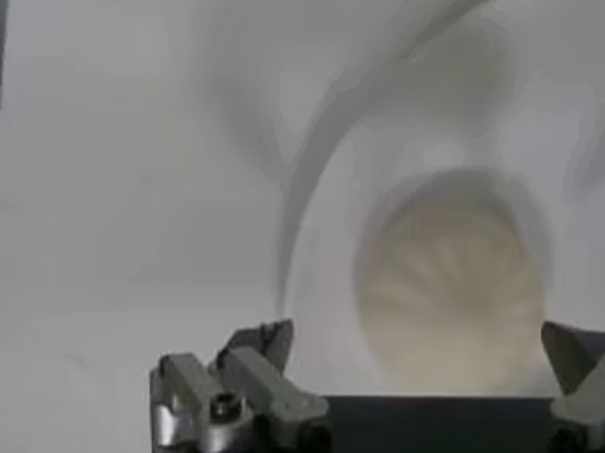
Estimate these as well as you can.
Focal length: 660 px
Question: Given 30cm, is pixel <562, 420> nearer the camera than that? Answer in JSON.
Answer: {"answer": true}

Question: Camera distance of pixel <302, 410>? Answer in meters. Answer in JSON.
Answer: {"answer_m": 0.15}

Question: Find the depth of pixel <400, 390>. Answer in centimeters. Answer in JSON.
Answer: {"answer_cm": 29}

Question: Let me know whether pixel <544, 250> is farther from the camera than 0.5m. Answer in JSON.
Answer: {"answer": false}

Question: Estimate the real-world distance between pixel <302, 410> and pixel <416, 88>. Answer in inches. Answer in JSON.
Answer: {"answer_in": 6}

